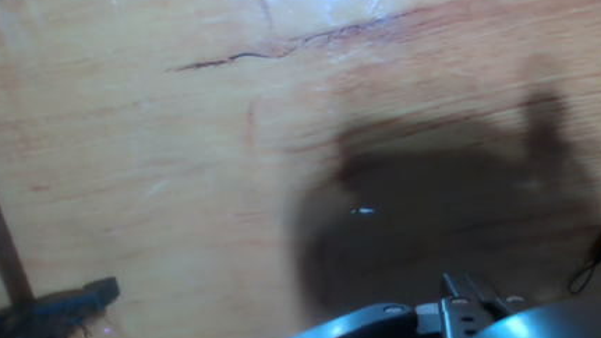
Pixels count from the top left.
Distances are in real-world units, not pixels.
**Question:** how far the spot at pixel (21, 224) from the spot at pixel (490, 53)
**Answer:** 32.9 cm

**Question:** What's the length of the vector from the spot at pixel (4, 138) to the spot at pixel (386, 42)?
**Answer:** 25.4 cm

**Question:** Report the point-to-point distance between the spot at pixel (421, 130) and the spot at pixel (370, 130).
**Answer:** 3.4 cm

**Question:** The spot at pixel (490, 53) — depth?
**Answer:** 39.7 cm

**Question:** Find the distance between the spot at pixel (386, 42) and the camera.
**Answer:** 39.9 cm

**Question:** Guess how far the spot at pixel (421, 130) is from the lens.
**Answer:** 41.1 cm

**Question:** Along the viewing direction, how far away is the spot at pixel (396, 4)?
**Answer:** 39.3 cm

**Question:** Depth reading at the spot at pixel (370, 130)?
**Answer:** 41.3 cm

